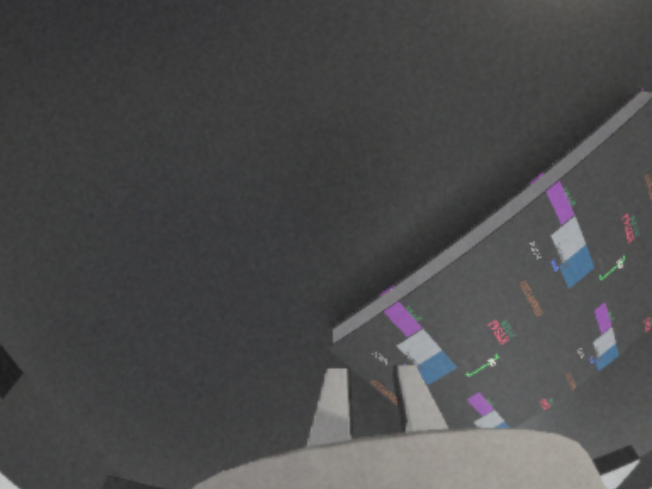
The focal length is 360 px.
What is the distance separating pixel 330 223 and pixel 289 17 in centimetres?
9.5

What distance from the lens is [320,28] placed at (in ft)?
0.426

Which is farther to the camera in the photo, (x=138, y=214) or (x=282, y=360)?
(x=282, y=360)

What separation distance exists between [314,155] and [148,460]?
0.310 meters

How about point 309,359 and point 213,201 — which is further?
point 309,359

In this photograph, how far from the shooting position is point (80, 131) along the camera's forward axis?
146 mm

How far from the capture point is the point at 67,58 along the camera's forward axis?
130 millimetres

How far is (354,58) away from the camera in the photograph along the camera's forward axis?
135 millimetres

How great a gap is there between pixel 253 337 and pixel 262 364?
0.069 feet

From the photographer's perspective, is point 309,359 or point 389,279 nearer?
point 389,279

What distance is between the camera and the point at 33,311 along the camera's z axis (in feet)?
0.636

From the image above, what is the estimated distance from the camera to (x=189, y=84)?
13.9 cm

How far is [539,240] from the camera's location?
0.149 metres

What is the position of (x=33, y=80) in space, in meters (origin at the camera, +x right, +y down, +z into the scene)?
(-0.159, -0.089, 0.133)

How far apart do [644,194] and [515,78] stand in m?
0.098

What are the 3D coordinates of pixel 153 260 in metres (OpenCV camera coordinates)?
(-0.092, 0.008, 0.175)

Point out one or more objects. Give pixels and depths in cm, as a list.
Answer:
- book (540,281): 15.8 cm

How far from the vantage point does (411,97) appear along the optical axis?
0.464 feet
